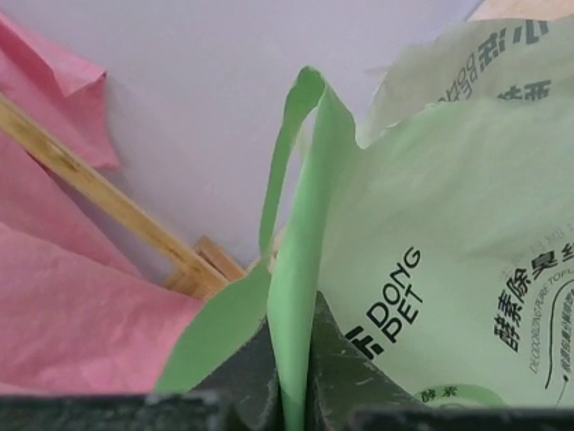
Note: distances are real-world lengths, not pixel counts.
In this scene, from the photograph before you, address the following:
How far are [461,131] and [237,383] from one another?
112 millimetres

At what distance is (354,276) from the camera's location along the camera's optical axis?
0.158m

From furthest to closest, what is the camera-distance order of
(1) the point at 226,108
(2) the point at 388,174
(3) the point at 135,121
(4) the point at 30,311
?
1. (1) the point at 226,108
2. (3) the point at 135,121
3. (4) the point at 30,311
4. (2) the point at 388,174

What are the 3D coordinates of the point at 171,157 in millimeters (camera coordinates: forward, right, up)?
(592, -126, 63)

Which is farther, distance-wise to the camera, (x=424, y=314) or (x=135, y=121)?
(x=135, y=121)

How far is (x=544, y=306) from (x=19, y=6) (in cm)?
49.4

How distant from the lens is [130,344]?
0.485 meters

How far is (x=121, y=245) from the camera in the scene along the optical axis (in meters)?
0.580

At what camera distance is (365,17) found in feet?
2.117

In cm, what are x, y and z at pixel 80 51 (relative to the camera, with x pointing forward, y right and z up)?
(51.8, -19.6, 15.6)

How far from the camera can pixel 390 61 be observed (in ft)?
2.229

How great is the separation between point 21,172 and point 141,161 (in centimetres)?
13.4

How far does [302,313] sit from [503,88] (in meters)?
0.116

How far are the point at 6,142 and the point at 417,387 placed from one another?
42.7 cm

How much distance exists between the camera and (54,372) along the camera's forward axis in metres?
0.428

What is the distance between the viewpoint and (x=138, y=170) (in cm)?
58.0

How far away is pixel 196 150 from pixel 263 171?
88 millimetres

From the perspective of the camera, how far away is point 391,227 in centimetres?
16.3

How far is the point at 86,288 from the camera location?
45.3 centimetres

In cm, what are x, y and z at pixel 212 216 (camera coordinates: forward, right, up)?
(63.6, -8.7, -0.2)

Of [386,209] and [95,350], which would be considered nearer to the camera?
[386,209]

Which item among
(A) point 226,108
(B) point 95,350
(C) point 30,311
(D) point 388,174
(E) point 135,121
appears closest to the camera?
(D) point 388,174

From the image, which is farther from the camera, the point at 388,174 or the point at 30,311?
the point at 30,311
